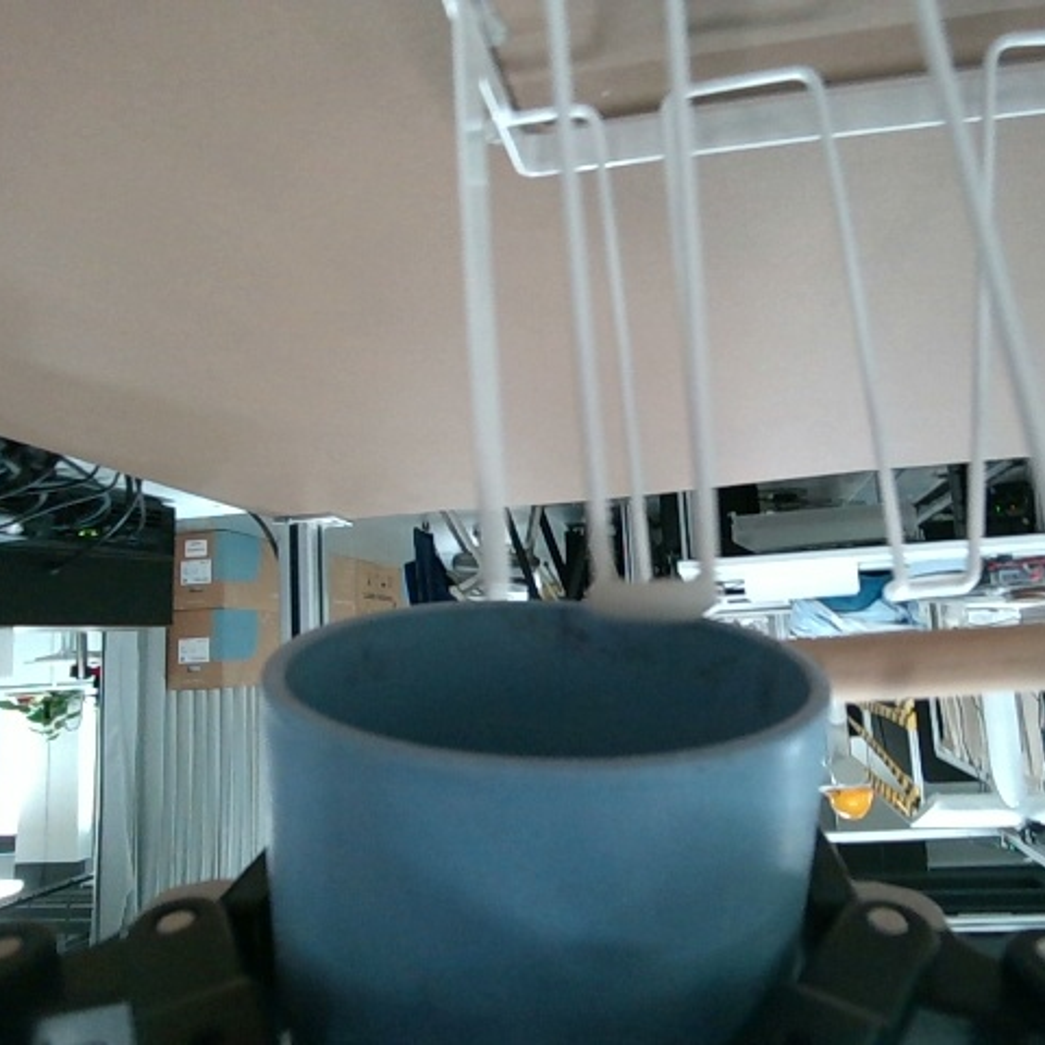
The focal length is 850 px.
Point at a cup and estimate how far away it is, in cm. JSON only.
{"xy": [541, 830], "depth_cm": 8.2}
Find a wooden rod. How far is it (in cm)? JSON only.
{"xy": [1039, 654], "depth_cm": 16.2}
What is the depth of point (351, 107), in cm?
25.5
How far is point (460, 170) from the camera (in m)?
0.27
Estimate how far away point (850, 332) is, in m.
0.46
